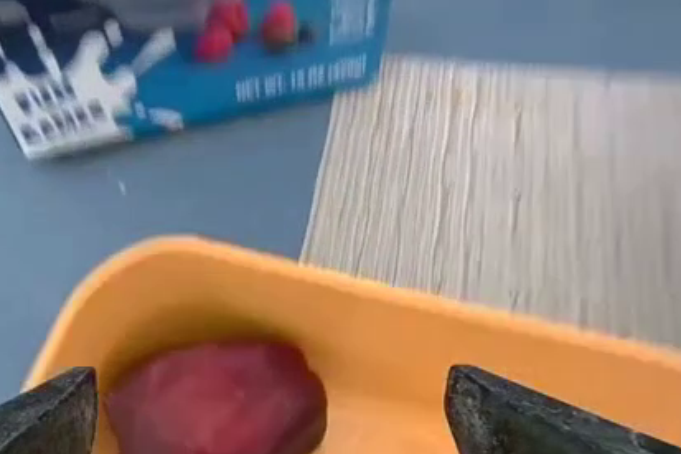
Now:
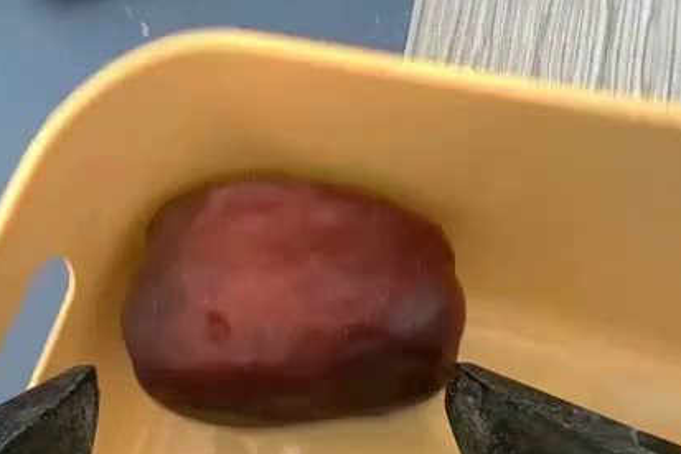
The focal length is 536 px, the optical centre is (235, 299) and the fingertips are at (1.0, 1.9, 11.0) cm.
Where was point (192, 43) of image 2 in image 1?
[167, 246]
